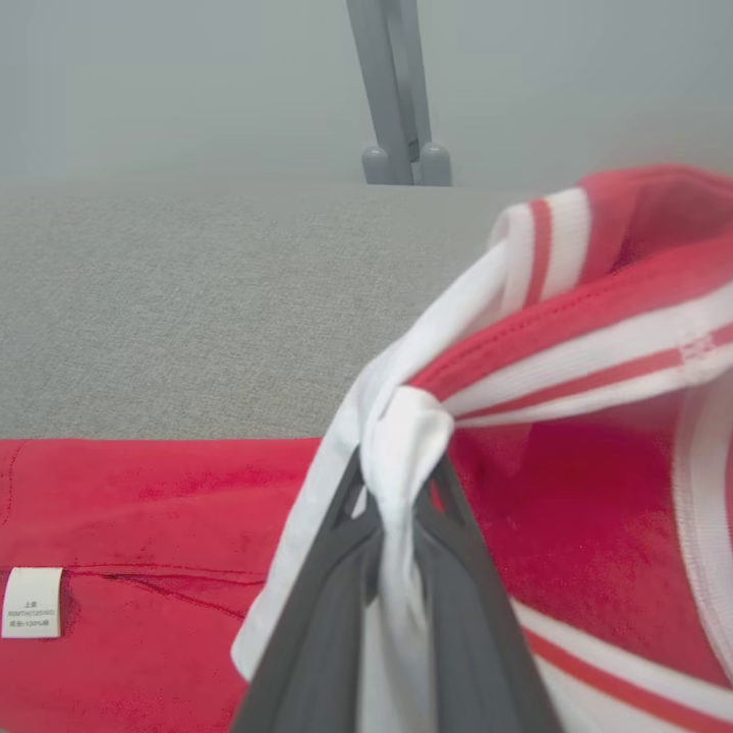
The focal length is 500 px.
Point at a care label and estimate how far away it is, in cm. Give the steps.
Pixel: (32, 603)
Edges: (30, 638), (32, 568)
Apparent span = sqrt((32 - 30)^2 + (638 - 568)^2) = 70 px
Real span: about 3.1 cm
Depth = focal length * real span / apparent span = 500 * 3.1 / 70 = 22.1 cm
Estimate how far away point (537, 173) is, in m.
0.656
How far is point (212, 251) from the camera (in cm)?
38.4
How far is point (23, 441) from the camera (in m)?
0.297
